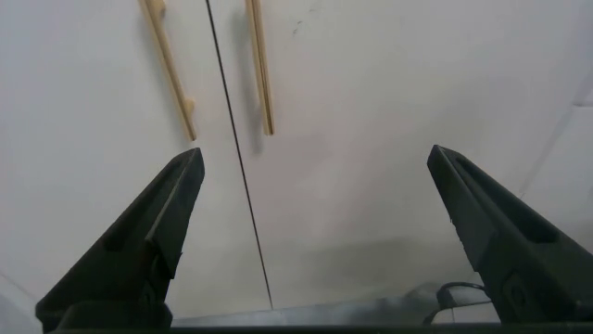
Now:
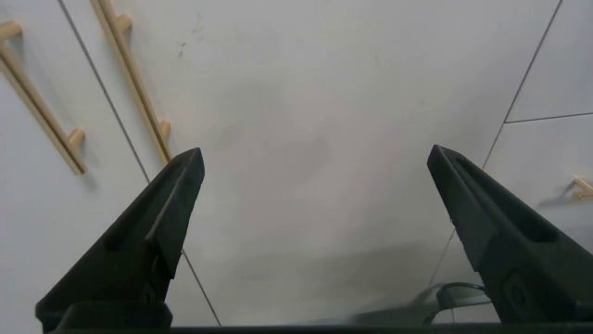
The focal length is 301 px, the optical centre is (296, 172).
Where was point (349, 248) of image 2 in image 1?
[403, 227]
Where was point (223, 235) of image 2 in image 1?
[292, 210]
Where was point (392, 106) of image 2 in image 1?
[469, 86]
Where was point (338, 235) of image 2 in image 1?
[396, 213]
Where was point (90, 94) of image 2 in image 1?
[207, 66]
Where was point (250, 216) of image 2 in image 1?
[321, 192]
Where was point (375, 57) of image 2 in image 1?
[464, 39]
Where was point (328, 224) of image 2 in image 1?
[389, 201]
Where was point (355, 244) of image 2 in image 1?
[409, 223]
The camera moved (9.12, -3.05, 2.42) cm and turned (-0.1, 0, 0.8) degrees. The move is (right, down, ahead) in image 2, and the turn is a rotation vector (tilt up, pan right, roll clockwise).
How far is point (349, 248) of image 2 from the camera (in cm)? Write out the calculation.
In image 1: (403, 227)
Lens distortion: small
With the camera's turn undone = (403, 227) rotated by (0.1, 0, -0.8) degrees = (404, 225)
Parallax in x = 404 − 349 = 55 px
Pixels from centre = 404 − 296 = 108 px
Depth = (focal length × move right − pixels from centre × move ahead) ÷ parallax = (301 × 9.12 − 108 × 2.42) ÷ 55 = (2745.12 − 261.36) ÷ 55 = 2483.76 ÷ 55 = 45.2 cm
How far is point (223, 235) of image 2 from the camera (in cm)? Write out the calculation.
In image 1: (292, 210)
Lens distortion: small
With the camera's turn undone = (292, 210) rotated by (0.1, 0, -0.8) degrees = (293, 210)
Parallax in x = 293 − 223 = 70 px
Pixels from centre = 293 − 296 = -3 px
Depth = (focal length × move right − pixels from centre × move ahead) ÷ parallax = (301 × 9.12 − (-3) × 2.42) ÷ 70 = (2745.12 − (-7.26)) ÷ 70 = 2752.38 ÷ 70 = 39.3 cm
